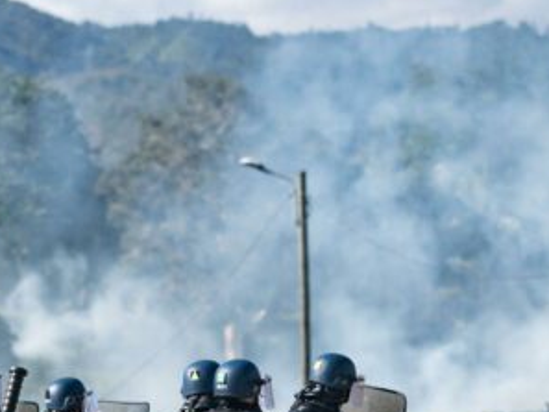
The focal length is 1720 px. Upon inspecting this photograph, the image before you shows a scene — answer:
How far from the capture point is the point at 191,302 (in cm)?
6766

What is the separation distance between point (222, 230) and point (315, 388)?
58.0 metres

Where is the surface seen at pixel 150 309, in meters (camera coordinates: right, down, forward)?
(-4.99, 4.18, 69.40)

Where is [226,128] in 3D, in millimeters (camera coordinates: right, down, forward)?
(-2044, -3292, 73268)

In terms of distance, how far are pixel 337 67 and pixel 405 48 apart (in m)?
3.23

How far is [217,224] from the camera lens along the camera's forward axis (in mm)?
69791

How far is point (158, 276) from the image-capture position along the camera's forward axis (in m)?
70.4

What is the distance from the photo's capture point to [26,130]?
245ft

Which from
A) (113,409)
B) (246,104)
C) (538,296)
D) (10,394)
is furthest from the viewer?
(246,104)

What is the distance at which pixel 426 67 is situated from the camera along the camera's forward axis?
71.0 metres

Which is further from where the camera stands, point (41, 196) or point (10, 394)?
point (41, 196)

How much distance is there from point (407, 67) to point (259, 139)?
715cm

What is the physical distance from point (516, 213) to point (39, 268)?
74.4ft

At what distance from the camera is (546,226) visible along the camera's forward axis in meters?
63.0

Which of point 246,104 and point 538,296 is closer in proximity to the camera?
point 538,296

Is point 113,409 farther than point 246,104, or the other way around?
point 246,104

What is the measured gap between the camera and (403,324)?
6210 centimetres

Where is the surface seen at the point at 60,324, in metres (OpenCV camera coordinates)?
(-8.54, 4.72, 68.21)

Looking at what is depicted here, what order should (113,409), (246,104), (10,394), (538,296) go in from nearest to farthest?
(10,394), (113,409), (538,296), (246,104)

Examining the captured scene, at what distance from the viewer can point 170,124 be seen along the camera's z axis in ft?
252

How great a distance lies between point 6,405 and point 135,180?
65.5 m

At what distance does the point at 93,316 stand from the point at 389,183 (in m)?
14.2

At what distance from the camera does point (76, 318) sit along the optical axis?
69966 mm
